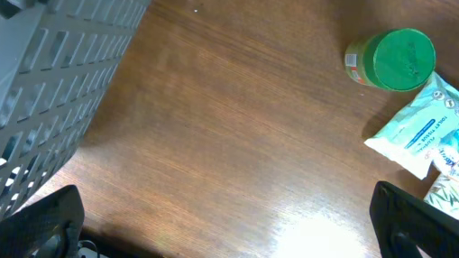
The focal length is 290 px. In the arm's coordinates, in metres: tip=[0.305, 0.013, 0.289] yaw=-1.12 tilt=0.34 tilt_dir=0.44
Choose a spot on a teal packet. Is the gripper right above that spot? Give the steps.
Teal packet: at (441, 113)
Where the gripper would land: (228, 96)
Offset right in the picture ≈ 0.256 m
Offset up in the picture ≈ -0.011 m
Picture right, in the arm's axes = (cos(yaw), sin(yaw)) = (cos(-1.12), sin(-1.12)) = (0.436, -0.900)
Picture up, in the arm's axes = (-sin(yaw), cos(yaw)) = (0.900, 0.436)
Move = offset right × picture right + offset up × picture up = 0.256 × (0.436, -0.900) + (-0.011) × (0.900, 0.436) = (0.102, -0.235) m
New position = tip + move = (0.305, 0.013) + (0.102, -0.235) = (0.407, -0.222) m
Distance to move = √(0.102² + (-0.235)²) = 0.256 m
Lined up (within 0.02 m)? 0.256 ≥ 0.02, so no
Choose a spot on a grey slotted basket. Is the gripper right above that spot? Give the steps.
Grey slotted basket: at (54, 47)
Where the gripper would land: (228, 96)
Offset right in the picture ≈ -0.104 m
Offset up in the picture ≈ 0.053 m
Picture right, in the arm's axes = (cos(yaw), sin(yaw)) = (cos(-1.12), sin(-1.12)) = (0.436, -0.900)
Picture up, in the arm's axes = (-sin(yaw), cos(yaw)) = (0.900, 0.436)
Move = offset right × picture right + offset up × picture up = -0.104 × (0.436, -0.900) + 0.053 × (0.900, 0.436) = (0.002, 0.117) m
New position = tip + move = (0.305, 0.013) + (0.002, 0.117) = (0.307, 0.130) m
Distance to move = √(0.002² + 0.117²) = 0.117 m
Lined up (within 0.02 m)? 0.117 ≥ 0.02, so no
